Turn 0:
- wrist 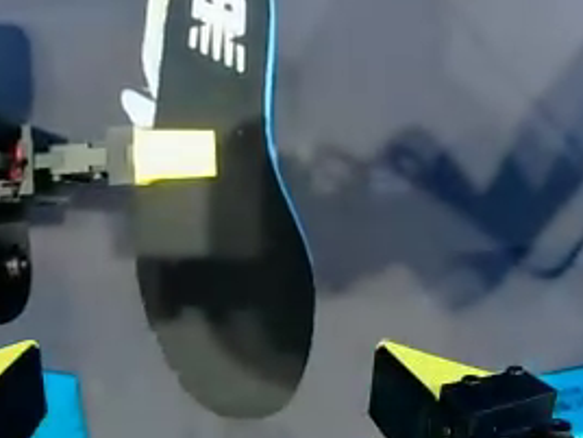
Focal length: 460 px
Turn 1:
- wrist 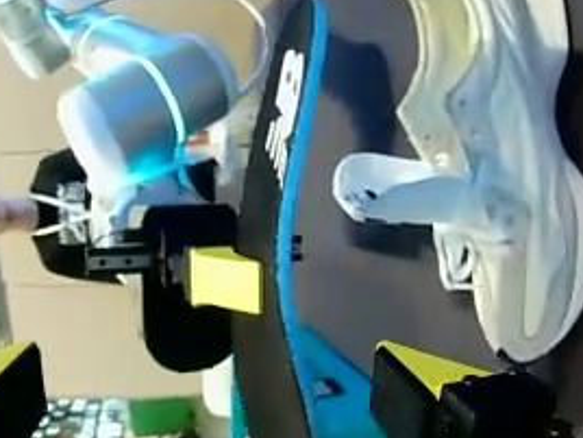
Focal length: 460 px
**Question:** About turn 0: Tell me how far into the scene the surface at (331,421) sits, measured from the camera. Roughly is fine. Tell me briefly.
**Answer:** Looks like 460 mm.

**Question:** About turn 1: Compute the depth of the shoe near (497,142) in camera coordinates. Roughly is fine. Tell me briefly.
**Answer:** About 245 mm from the camera.

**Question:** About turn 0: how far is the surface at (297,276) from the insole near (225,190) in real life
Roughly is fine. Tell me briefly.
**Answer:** That's roughly 54 mm.

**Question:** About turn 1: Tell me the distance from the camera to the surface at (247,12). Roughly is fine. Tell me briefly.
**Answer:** Roughly 2133 mm from the viewpoint.

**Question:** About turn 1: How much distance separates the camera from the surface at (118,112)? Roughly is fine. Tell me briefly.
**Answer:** Depth: 392 mm.

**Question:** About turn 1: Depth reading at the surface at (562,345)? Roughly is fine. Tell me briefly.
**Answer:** Approximately 291 mm.

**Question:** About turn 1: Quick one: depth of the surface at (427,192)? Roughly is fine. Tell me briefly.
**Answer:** Around 237 mm.

